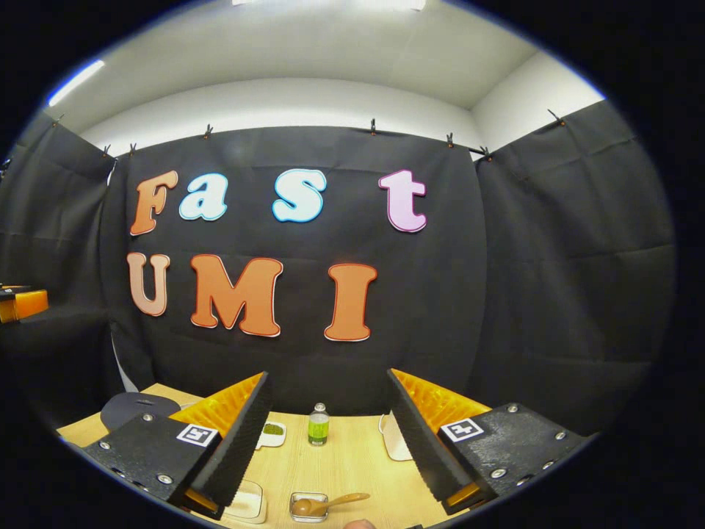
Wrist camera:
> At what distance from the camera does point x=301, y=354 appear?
Roughly 0.812 meters.
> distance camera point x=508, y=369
Roughly 0.670 meters.
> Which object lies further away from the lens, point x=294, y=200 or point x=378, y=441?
Point x=294, y=200.
